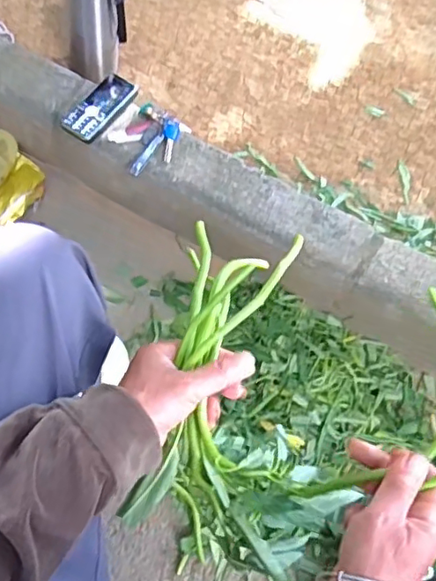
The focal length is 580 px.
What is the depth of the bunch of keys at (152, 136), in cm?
87.4
